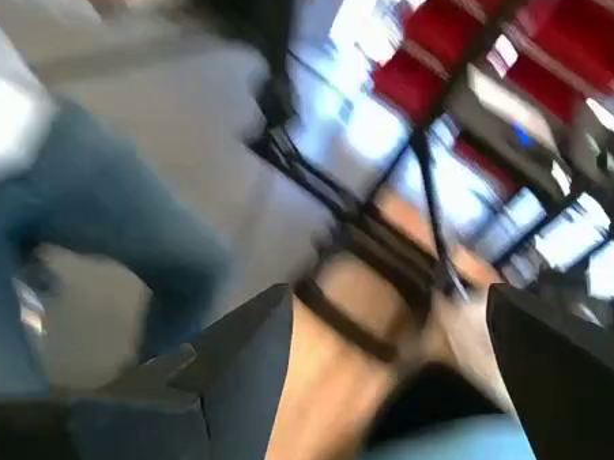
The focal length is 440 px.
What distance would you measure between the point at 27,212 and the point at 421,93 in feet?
7.447

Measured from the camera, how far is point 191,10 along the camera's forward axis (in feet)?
9.200

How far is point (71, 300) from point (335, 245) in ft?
2.890

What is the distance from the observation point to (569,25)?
1.994 metres

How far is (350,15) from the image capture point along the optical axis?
311.7 cm

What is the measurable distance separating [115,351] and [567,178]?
1252 millimetres

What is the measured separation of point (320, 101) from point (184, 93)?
0.847 metres

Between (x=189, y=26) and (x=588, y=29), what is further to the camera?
(x=189, y=26)

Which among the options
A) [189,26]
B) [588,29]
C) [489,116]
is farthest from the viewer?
[189,26]

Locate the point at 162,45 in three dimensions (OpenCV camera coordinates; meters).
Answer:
(-0.755, -0.977, 2.409)

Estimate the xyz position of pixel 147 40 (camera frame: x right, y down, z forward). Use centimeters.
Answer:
(-82.5, -99.5, 238.9)

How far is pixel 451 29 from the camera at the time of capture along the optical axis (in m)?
2.277

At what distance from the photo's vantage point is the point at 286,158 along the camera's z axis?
91.0cm

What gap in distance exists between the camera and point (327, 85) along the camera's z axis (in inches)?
113.43

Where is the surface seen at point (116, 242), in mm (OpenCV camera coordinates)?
(-302, 21, 738)

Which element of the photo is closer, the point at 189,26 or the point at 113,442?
the point at 113,442

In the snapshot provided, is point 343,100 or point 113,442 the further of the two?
point 343,100

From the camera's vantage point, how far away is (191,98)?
2.195 metres

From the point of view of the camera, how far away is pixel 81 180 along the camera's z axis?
691 mm

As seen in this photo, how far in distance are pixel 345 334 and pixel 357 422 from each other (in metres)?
0.133

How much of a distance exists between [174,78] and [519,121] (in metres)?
1.716

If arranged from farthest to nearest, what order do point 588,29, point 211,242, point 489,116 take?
point 588,29 > point 489,116 > point 211,242

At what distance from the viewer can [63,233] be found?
0.707 metres
